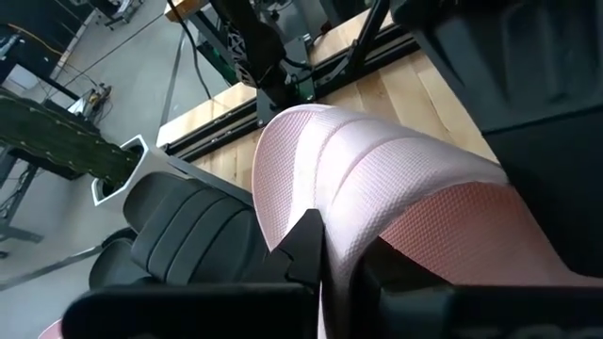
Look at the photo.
(1) closer to camera: point (112, 165) or point (237, 285)?
A: point (112, 165)
B: point (237, 285)
Solution: B: point (237, 285)
(2) Estimate how far from the lens point (71, 232) is.
A: 267.8 cm
B: 742.3 cm
C: 445.8 cm
Solution: A: 267.8 cm
(3) which is deeper point (370, 268) or point (161, 66)
A: point (161, 66)
B: point (370, 268)
Solution: A: point (161, 66)
(4) I need to know which of point (309, 47) and point (286, 26) is farther from the camera.
A: point (286, 26)
B: point (309, 47)
Solution: A: point (286, 26)
(5) Give an estimate of the distance between point (309, 47) and point (237, 285).
A: 141.9 cm
B: 69.1 cm
Solution: B: 69.1 cm
(6) Point (112, 165) from point (161, 66), distance?
A: 249.0 cm
B: 351.6 cm
Solution: B: 351.6 cm
